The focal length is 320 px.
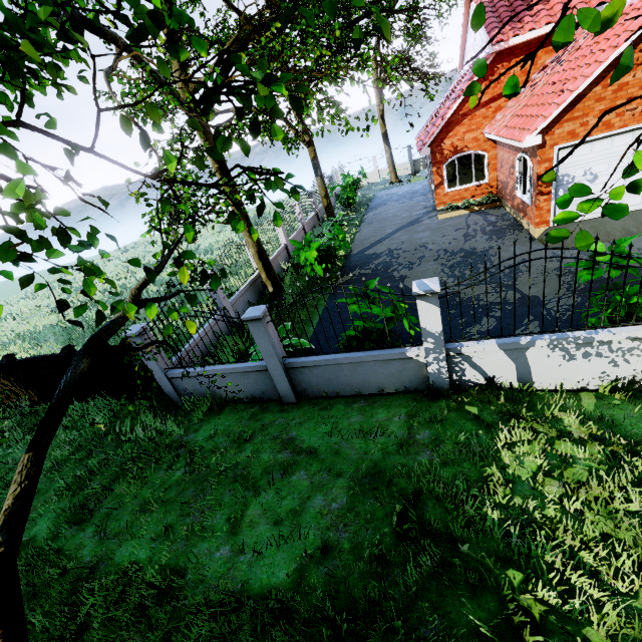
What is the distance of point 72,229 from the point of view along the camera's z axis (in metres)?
1.14

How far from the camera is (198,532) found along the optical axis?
17.0 ft

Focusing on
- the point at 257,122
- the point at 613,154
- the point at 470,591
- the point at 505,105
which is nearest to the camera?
the point at 257,122

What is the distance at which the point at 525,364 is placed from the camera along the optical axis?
568cm

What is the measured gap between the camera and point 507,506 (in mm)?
4250

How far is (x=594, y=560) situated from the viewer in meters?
3.53

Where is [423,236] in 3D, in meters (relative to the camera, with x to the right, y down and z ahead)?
(4.81, -3.97, 15.02)

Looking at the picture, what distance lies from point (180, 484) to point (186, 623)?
2.35 metres

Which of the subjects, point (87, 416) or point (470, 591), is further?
point (87, 416)

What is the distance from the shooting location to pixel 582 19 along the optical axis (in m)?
1.27

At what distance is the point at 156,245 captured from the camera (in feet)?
118

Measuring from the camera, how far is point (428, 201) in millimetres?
20344

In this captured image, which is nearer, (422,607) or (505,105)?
(422,607)

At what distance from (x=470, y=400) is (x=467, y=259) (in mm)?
7354

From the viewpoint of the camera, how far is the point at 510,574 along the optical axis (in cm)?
365

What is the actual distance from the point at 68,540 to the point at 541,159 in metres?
15.3

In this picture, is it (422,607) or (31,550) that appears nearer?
(422,607)

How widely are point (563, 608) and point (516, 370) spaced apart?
3405 mm

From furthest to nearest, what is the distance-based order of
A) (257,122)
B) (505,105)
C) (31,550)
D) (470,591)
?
(505,105) > (31,550) > (470,591) > (257,122)

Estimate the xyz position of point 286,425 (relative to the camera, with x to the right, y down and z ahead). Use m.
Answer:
(-0.72, 2.19, 6.71)

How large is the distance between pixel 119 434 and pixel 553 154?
14902 millimetres

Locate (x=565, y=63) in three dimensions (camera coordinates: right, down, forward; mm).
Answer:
(8281, -8723, 10883)

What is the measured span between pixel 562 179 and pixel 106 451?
1505 cm
